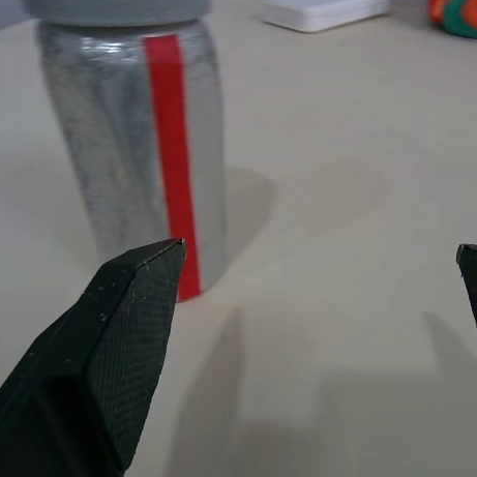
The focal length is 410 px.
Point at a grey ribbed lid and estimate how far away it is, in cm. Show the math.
Location: (84, 3)
Edge pixels: (24, 3), (209, 3)
Size in the image = 209 − 24 = 185 px
Real size ≈ 4.6 cm
Distance = focal length × real size ÷ size in the image = 410 × 4.6 ÷ 185 = 10.2 cm
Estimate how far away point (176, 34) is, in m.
0.11
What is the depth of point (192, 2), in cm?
11.0
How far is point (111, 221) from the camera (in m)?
0.14
